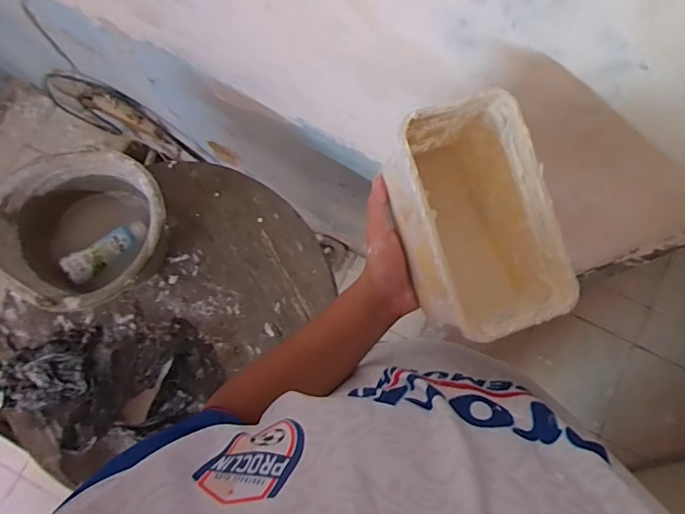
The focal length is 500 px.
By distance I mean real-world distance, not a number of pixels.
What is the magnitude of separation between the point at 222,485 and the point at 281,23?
55.8cm

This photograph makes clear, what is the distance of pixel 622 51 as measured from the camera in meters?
0.41

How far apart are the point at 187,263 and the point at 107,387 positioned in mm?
246

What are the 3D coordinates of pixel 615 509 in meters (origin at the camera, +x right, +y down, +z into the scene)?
(0.157, 0.144, 0.283)

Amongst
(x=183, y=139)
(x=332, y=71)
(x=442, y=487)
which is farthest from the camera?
(x=183, y=139)

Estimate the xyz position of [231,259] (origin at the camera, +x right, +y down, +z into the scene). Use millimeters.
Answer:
(-201, 4, 920)

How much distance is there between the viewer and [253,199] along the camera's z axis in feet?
3.05

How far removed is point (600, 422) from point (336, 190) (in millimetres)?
1019

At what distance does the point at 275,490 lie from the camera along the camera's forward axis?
0.28m

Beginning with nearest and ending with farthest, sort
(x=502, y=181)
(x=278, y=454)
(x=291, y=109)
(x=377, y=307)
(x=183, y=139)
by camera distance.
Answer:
(x=278, y=454)
(x=502, y=181)
(x=377, y=307)
(x=291, y=109)
(x=183, y=139)

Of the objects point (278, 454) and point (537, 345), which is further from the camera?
point (537, 345)

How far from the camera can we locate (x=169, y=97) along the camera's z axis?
1151mm

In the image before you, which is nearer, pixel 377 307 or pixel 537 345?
pixel 377 307

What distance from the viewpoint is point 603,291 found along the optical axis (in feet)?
5.13

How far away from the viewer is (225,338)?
34.85 inches

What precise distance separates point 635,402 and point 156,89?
1683 millimetres

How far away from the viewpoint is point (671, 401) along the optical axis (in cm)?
159.4

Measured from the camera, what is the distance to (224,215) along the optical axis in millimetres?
922

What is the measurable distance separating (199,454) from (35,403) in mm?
732

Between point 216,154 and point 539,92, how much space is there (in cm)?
103.7

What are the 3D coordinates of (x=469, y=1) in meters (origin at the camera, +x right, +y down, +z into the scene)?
(0.113, -0.227, 0.444)

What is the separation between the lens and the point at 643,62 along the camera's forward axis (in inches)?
16.17

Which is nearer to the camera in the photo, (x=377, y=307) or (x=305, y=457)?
(x=305, y=457)
